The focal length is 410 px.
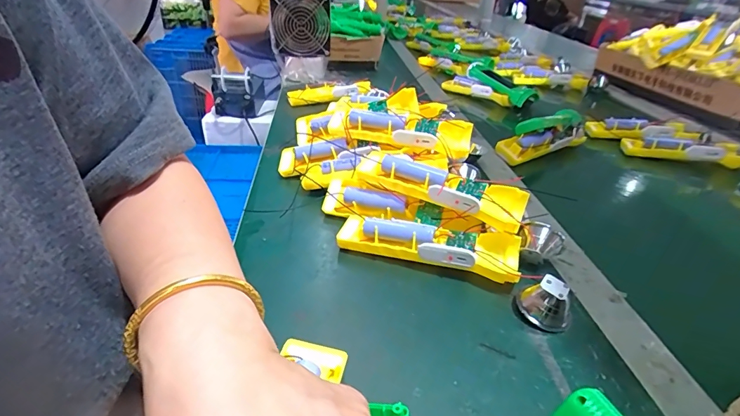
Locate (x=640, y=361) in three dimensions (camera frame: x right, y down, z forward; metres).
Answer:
(0.197, 0.112, 0.298)

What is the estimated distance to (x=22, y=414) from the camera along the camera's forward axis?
0.589 ft

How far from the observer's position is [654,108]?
922 mm

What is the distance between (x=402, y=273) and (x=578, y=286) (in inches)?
6.14

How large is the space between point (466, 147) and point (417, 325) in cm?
22.7

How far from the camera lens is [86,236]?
21.5cm

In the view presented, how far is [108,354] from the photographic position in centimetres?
22.8

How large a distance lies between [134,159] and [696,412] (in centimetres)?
38.5

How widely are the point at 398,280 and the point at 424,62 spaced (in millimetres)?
842

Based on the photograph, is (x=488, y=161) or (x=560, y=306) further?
(x=488, y=161)

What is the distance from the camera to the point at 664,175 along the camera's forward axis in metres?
0.663

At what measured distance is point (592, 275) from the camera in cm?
36.9

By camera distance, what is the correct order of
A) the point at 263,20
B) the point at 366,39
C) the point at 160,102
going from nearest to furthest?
the point at 160,102 < the point at 366,39 < the point at 263,20

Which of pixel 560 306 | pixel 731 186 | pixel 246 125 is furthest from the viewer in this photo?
pixel 246 125

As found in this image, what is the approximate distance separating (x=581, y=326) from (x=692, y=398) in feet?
0.255

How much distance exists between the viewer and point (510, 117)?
2.634 ft

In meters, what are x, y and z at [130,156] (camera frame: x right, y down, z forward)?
(-0.142, -0.031, 0.243)

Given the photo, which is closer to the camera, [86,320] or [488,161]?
[86,320]

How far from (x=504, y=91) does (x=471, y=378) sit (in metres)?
0.650

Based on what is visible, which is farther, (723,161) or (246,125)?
(246,125)

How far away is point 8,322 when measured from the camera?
170mm

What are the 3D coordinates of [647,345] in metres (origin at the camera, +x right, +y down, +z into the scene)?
(0.209, 0.103, 0.308)

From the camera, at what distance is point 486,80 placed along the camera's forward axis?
831 millimetres
